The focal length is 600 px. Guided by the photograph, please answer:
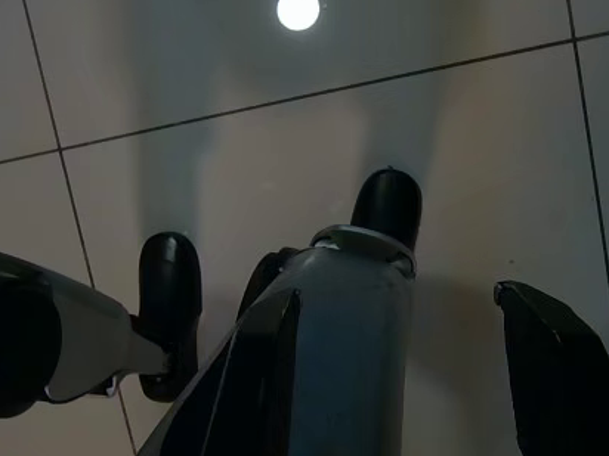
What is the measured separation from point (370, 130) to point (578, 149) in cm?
20.6

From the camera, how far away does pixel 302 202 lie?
0.632m

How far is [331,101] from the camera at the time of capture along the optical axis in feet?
1.997

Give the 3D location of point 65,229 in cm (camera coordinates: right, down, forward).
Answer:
(-27.0, 0.1, 70.2)

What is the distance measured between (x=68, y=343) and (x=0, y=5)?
45.2 centimetres

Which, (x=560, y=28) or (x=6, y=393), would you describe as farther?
(x=560, y=28)

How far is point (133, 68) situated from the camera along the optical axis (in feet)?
2.139

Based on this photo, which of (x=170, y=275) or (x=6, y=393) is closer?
(x=6, y=393)

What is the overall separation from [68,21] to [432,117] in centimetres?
40.5

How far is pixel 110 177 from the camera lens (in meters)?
0.680

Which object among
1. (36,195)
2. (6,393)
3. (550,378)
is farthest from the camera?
(36,195)

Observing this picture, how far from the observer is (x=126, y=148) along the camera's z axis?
66.9 centimetres

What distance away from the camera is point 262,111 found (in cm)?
62.7

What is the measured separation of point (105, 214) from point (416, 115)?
0.361 metres

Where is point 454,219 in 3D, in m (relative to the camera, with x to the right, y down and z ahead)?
(0.153, -0.010, 0.598)

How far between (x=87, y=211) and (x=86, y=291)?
271 millimetres

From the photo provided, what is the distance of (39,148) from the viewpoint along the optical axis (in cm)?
69.4

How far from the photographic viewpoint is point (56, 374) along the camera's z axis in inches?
15.89

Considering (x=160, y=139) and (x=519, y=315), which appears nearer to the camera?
(x=519, y=315)

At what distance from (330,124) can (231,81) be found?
114mm

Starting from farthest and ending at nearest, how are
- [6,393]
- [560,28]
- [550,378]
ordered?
[560,28], [6,393], [550,378]

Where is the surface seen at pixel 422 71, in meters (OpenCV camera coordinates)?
(0.118, -0.157, 0.587)

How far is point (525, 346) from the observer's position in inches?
3.86
